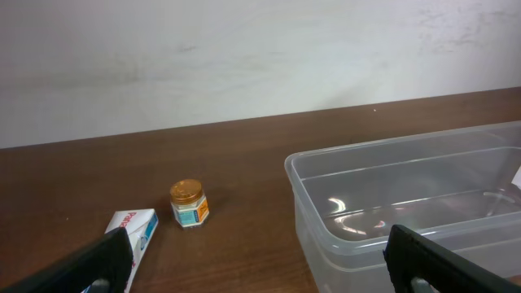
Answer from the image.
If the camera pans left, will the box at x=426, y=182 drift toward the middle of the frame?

no

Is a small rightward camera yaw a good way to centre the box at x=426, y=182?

yes

